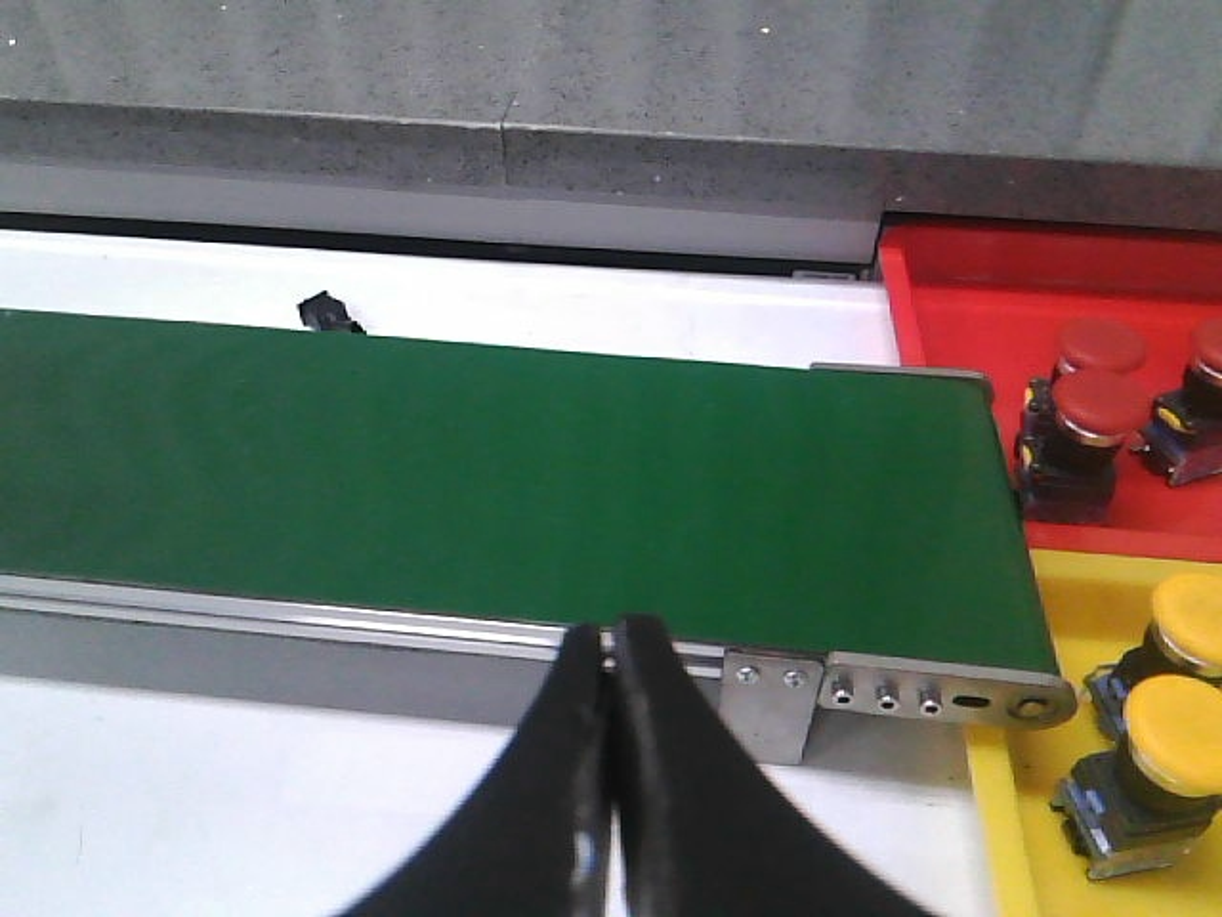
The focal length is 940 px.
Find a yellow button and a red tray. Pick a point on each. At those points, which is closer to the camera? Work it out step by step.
Yellow button: pixel (1173, 711), depth ≈ 28.8 cm
Red tray: pixel (986, 295), depth ≈ 57.2 cm
Compare the depths: 28.8 < 57.2
Closer: yellow button
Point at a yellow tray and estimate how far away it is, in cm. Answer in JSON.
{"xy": [1096, 593], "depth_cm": 38.8}
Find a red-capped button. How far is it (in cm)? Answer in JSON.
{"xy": [1110, 344], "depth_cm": 42.1}
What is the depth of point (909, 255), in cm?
56.6
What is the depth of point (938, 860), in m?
0.333
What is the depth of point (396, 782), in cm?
35.4
